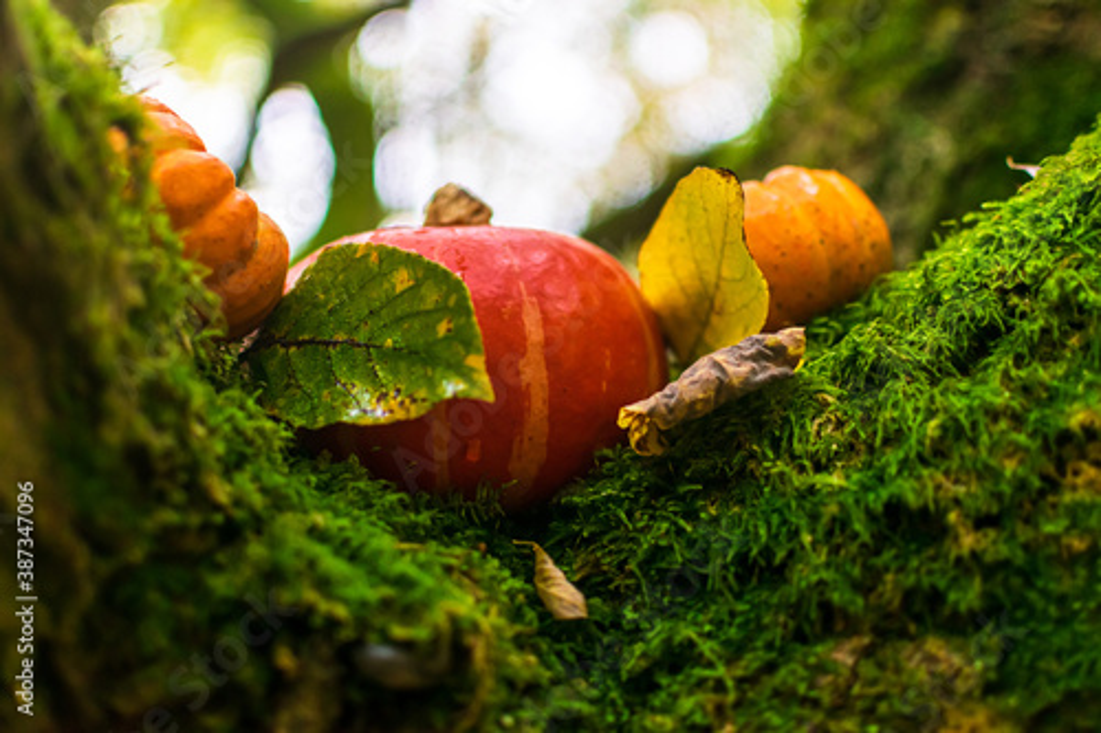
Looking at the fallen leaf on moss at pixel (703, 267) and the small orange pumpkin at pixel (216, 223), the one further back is the fallen leaf on moss.
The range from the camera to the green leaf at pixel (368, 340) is 0.336 m.
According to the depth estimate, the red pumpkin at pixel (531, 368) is 0.375 m from the camera.
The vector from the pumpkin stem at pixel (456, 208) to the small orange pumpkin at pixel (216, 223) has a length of 0.138 m.
